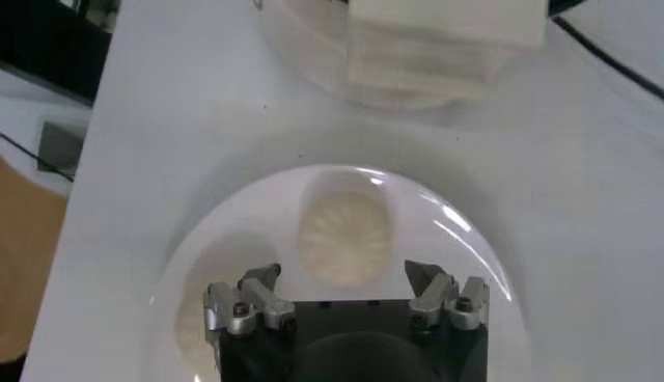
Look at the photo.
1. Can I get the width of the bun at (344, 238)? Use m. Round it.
about 0.08 m
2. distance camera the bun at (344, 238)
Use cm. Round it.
about 30 cm
